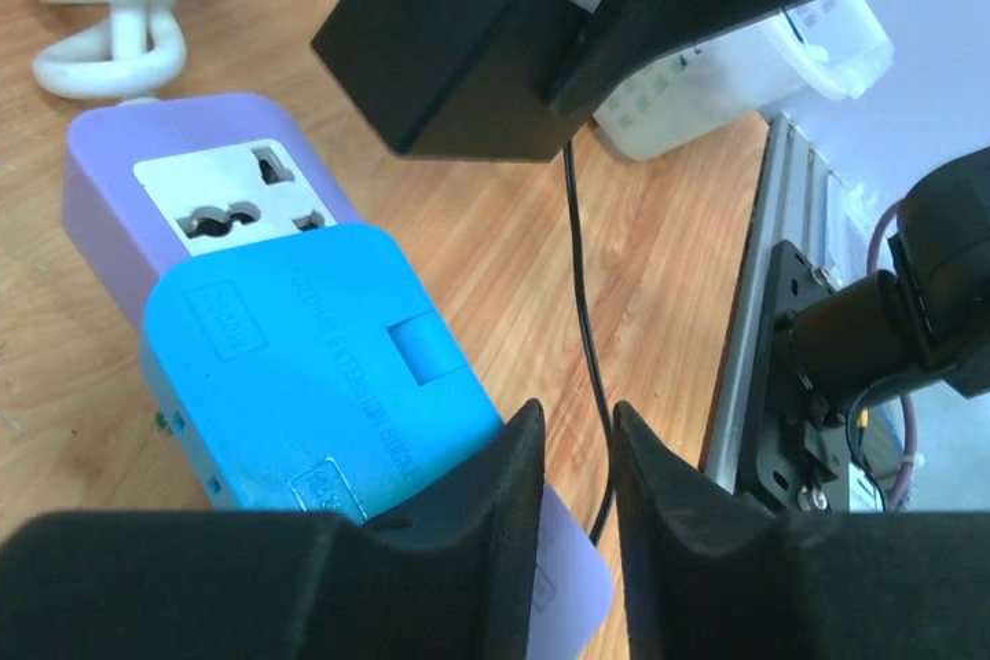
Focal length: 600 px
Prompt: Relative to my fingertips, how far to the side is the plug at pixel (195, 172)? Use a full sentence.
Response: To be in line with the plug at pixel (195, 172), the fingertips should slide 8.4 centimeters left.

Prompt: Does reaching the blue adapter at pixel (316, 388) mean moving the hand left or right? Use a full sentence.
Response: To grasp the blue adapter at pixel (316, 388), the jaws have to slide left.

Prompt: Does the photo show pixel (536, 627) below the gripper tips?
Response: Yes.

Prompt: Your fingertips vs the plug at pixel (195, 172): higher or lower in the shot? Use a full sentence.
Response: The fingertips are lower in the shot.

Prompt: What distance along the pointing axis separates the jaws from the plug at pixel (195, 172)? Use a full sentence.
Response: The approach depth from the fingertips to the plug at pixel (195, 172) is about 2.8 centimeters.

